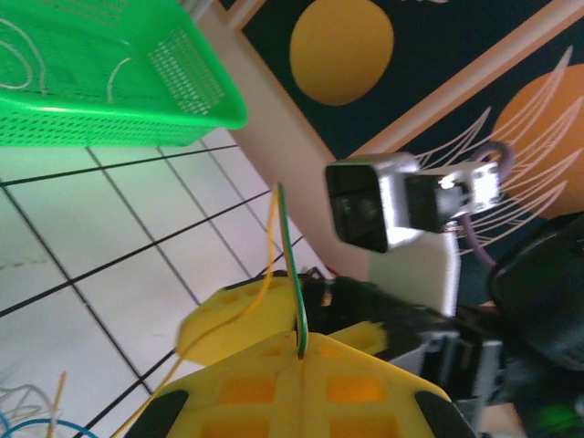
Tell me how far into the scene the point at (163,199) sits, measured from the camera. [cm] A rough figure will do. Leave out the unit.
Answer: 43
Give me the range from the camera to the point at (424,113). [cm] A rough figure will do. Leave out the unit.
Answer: 59
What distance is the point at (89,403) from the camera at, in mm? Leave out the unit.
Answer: 260
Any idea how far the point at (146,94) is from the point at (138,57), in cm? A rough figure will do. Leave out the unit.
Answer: 8
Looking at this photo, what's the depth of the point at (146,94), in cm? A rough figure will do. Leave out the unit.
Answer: 51
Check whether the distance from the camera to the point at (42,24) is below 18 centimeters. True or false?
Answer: False
